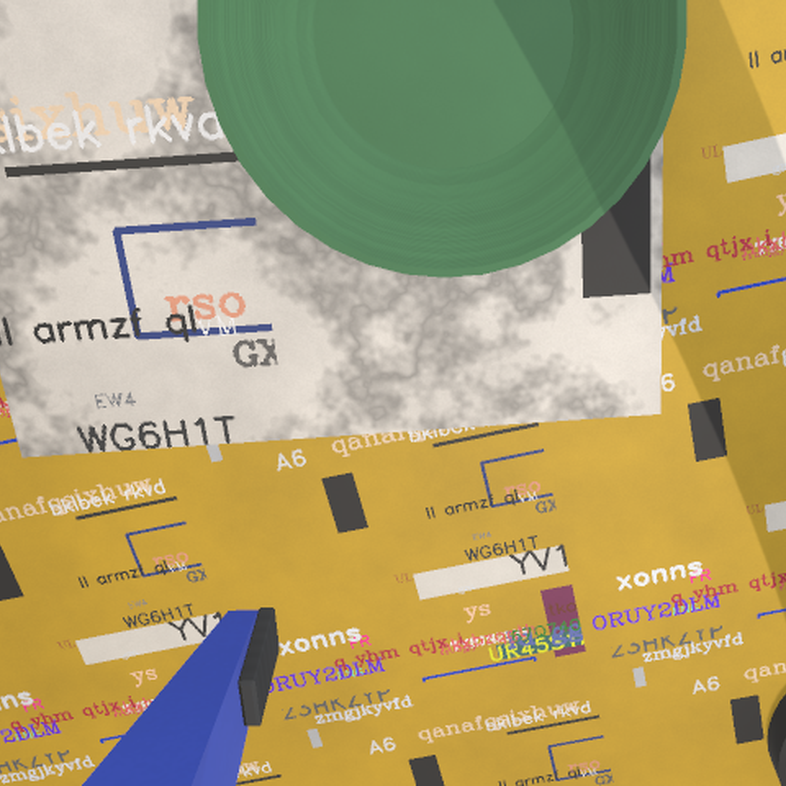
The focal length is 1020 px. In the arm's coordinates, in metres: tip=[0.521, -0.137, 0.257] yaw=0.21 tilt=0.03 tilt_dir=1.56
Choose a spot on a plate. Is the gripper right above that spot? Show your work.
Plate: at (442, 118)
Going straight down, the gripper lands at: (487, 245)
Offset right in the image: about -0.014 m
Offset up in the image: about 0.043 m
Image right, in the arm's axes = (cos(yaw), sin(yaw)) = (cos(0.21), sin(0.21)) = (0.978, 0.208)
Image up, in the arm's axes = (-sin(yaw), cos(yaw)) = (-0.208, 0.978)
Move = offset right * image right + offset up * image up = -0.014 * (0.978, 0.208) + 0.043 * (-0.208, 0.978) = (-0.023, 0.039) m
Target = tip + move = (0.521, -0.137) + (-0.023, 0.039) = (0.498, -0.098) m
Length of the move = sqrt((-0.023)^2 + 0.039^2) = 0.045 m
Lined up (within 0.02 m)? 0.045 >= 0.02, so no
